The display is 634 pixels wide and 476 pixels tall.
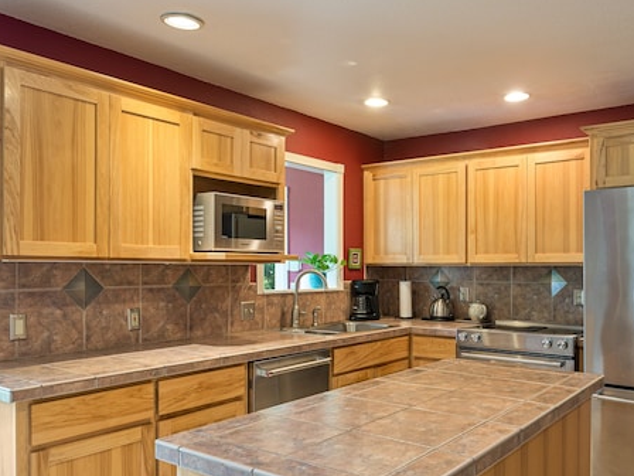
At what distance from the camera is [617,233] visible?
317 cm

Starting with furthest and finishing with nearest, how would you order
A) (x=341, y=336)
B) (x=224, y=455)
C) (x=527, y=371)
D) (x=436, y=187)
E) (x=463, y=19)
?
(x=436, y=187) → (x=341, y=336) → (x=463, y=19) → (x=527, y=371) → (x=224, y=455)

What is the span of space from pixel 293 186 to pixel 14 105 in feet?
15.1

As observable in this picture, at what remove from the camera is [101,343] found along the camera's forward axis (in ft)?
10.0

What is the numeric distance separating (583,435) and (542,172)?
2363 millimetres

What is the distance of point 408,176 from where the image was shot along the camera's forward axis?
4719 mm

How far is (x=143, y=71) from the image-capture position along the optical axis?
3369 mm

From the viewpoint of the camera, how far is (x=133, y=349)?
10.0ft

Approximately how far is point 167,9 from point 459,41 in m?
1.40

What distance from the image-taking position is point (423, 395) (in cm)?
187

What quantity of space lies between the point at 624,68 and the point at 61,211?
3.06 m

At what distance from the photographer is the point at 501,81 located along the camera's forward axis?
352 centimetres

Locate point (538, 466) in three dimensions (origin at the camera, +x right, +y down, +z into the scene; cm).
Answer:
(67, 69, 166)

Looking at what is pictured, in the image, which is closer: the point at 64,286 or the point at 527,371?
the point at 527,371

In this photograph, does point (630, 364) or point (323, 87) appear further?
point (323, 87)

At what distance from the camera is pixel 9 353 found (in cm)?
271

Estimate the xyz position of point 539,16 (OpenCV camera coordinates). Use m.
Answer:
(1.02, -1.01, 2.63)

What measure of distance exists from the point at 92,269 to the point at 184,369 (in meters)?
0.80

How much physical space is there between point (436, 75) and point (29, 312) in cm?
253

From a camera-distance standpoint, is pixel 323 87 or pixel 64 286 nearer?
pixel 64 286

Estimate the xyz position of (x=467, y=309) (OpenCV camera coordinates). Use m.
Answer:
(1.24, 0.58, 4.61)

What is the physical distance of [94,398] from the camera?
7.68 ft

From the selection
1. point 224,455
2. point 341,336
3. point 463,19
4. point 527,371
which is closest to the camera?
point 224,455
